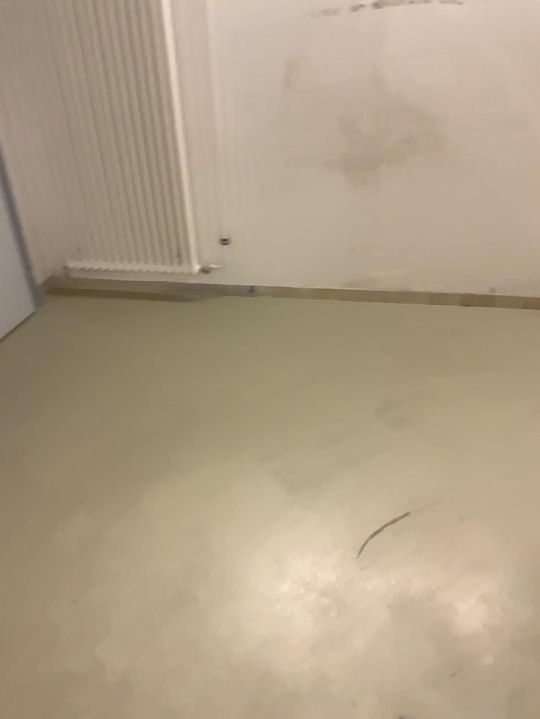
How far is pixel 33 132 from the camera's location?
112 inches

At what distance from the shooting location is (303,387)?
8.25 feet

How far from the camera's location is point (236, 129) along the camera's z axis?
2.77 m

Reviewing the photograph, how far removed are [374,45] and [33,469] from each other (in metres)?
2.17

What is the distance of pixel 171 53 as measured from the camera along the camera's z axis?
263 centimetres

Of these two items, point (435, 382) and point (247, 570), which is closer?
point (247, 570)

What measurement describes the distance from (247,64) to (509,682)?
2.46m

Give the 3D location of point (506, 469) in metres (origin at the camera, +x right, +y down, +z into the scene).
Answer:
(0.82, 0.40, 2.05)

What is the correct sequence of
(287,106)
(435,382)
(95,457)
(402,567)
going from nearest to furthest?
(402,567), (95,457), (435,382), (287,106)

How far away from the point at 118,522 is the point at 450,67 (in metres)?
2.21

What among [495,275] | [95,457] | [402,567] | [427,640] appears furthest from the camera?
[495,275]

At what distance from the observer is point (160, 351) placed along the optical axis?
279 centimetres

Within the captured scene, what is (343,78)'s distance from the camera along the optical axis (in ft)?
8.47

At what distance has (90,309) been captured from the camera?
126 inches

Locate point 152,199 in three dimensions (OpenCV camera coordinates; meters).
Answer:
(-0.58, -0.75, 2.95)

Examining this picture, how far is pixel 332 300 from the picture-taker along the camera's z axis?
3.15m

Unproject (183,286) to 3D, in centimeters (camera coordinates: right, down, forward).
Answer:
(-47, -36, 325)

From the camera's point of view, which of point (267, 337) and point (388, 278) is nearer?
point (267, 337)

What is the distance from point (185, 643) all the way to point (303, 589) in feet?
1.16

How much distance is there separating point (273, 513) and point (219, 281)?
5.17 ft

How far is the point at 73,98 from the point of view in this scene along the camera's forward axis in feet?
8.94

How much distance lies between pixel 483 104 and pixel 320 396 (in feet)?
4.69

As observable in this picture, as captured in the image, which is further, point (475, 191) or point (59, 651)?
point (475, 191)
